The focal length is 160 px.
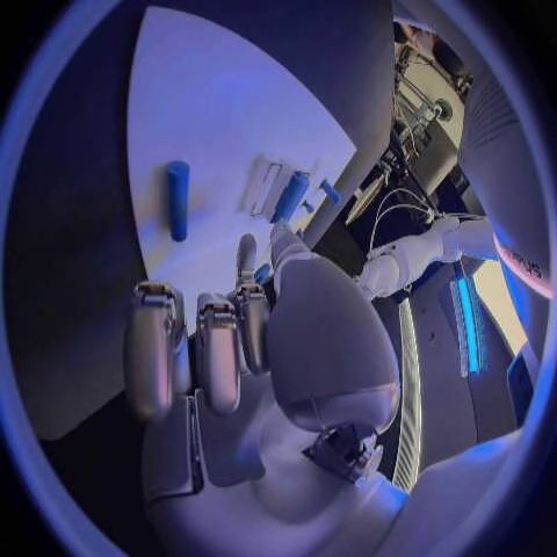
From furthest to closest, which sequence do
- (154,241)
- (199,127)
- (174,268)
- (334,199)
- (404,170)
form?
(404,170) → (334,199) → (174,268) → (154,241) → (199,127)

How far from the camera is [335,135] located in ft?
0.611

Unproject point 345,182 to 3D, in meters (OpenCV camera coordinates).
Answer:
(0.211, -0.230, 0.409)

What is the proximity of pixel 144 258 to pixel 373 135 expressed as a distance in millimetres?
494

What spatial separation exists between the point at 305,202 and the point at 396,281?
0.926 ft

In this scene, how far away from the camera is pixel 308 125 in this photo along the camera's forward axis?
0.138 metres

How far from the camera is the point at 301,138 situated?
0.147 m

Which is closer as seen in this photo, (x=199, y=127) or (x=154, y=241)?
(x=199, y=127)

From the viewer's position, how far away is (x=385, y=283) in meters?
0.326

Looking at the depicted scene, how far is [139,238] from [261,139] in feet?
0.392

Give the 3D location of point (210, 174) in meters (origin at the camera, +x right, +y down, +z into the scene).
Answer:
(-0.051, -0.065, 0.107)

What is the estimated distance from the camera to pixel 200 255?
0.165 metres

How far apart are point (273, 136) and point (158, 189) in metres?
0.104

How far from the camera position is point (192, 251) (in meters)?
0.150

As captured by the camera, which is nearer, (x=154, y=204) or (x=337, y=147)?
(x=154, y=204)

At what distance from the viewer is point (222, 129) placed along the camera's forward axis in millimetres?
86

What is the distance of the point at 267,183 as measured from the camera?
0.488ft

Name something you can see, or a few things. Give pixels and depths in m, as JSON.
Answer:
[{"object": "small blue peg", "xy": [176, 200], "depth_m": 0.084}]
